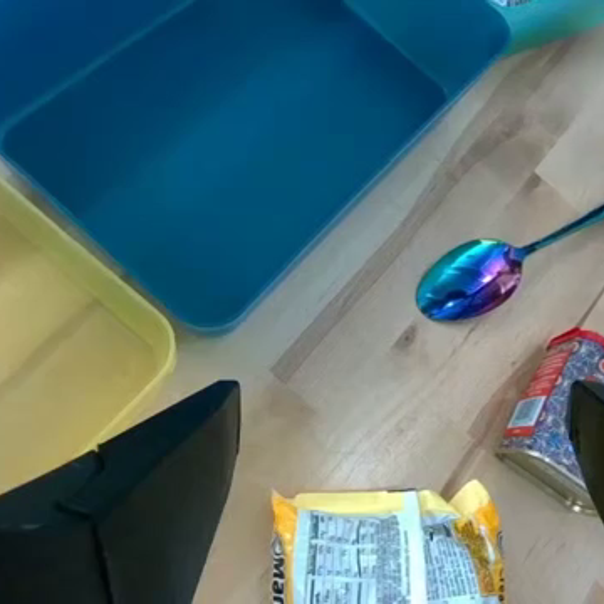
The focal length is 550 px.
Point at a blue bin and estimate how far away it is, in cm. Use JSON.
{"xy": [203, 118], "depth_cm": 32.6}
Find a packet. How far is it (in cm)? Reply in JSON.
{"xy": [385, 546], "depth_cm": 25.4}
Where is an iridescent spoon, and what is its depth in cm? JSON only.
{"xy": [472, 279], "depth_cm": 32.0}
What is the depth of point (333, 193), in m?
0.332
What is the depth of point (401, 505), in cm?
27.1
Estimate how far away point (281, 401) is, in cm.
29.2
